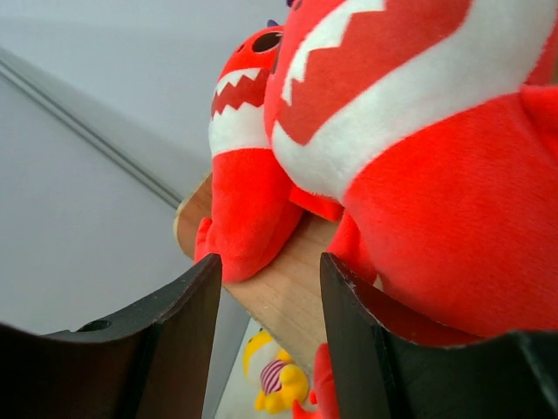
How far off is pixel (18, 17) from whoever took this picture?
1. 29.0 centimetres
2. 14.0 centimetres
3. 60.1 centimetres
3
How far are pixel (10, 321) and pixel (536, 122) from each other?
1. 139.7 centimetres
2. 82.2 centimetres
2
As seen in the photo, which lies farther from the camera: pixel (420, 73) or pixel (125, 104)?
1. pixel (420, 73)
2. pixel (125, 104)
2
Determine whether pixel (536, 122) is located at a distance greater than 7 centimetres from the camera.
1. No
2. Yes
2
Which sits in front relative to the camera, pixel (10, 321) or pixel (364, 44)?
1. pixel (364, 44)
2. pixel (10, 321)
1
